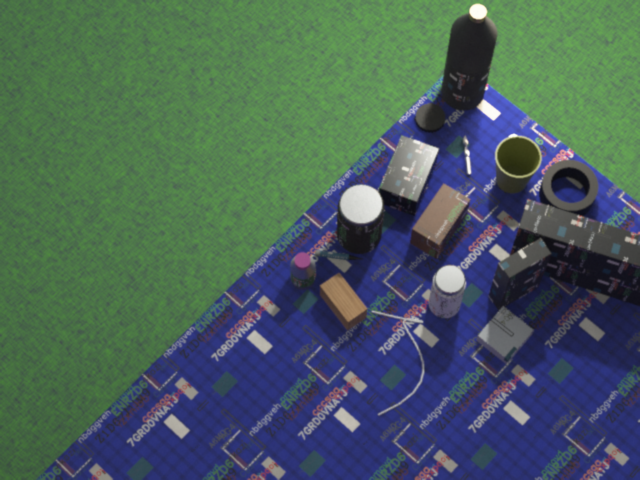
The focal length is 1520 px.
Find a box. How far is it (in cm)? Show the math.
Location: (439, 221)
Edges: (420, 249), (458, 193)
Span in the image = √((458 - 420)² + (249 - 193)²) = 68 px
True span ≈ 13.0 cm
Depth = focal length × true span / span in the image = 1520 × 13.0 / 68 = 290.6 cm
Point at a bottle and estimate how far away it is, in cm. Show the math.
Location: (468, 59)
Edges: (447, 53), (491, 61)
Span in the image = √((491 - 447)² + (61 - 53)²) = 45 px
True span ≈ 8.5 cm
Depth = focal length × true span / span in the image = 1520 × 8.5 / 45 = 287.1 cm
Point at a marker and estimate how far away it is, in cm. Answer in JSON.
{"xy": [336, 255], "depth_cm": 291.8}
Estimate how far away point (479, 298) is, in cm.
289.8
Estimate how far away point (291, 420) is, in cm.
280.6
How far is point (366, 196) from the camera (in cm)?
281.7
